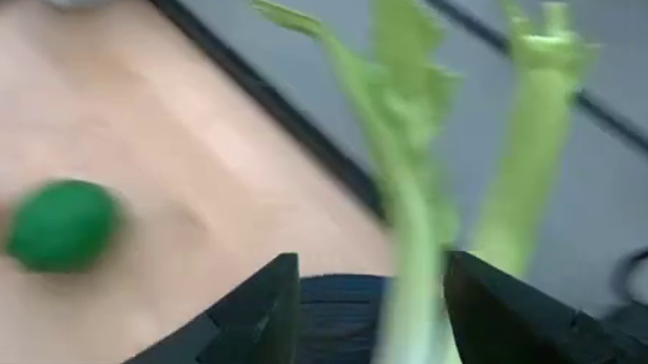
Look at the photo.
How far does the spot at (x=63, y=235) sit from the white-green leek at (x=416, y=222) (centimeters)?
26.0 centimeters.

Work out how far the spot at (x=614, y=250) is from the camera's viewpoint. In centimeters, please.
132.2 centimeters.

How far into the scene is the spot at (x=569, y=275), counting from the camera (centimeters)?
127.7 centimeters.

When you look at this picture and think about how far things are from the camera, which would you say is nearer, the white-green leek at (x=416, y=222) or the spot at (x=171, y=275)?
The white-green leek at (x=416, y=222).

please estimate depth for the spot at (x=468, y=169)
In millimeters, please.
1447 millimeters.

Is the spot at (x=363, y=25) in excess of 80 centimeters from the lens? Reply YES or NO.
YES.

